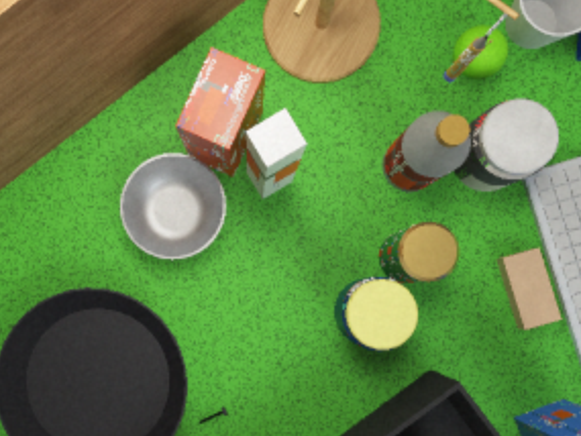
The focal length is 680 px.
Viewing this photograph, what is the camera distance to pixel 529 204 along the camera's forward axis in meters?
0.898

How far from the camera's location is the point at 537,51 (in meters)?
0.920

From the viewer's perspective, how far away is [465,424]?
86.0 centimetres

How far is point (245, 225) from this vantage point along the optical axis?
2.864 feet

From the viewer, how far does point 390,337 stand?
2.531 feet

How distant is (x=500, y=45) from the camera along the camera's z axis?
2.819 ft

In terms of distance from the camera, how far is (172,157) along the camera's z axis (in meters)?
0.845

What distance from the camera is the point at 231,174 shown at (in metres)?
0.859

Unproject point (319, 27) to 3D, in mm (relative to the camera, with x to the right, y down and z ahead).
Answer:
(32, -237, 888)

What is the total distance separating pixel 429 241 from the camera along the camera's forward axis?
76.1 centimetres
